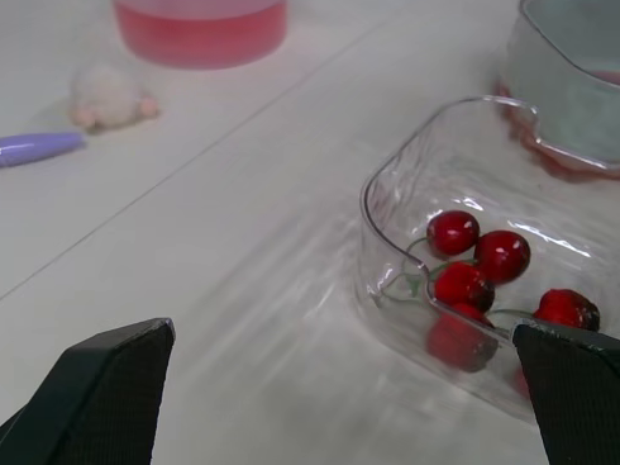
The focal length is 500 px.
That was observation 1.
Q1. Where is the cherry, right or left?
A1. Right.

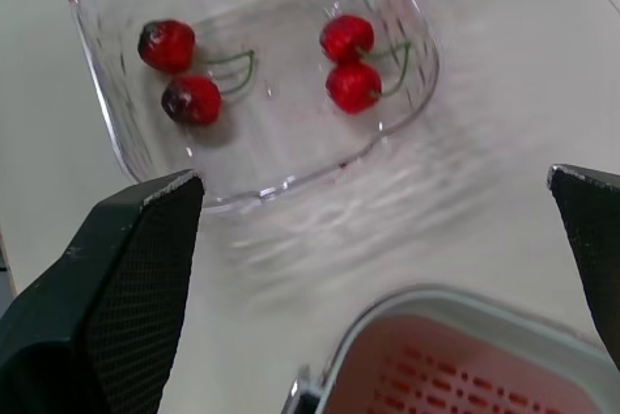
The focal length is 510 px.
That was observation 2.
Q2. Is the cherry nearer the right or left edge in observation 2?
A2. Left.

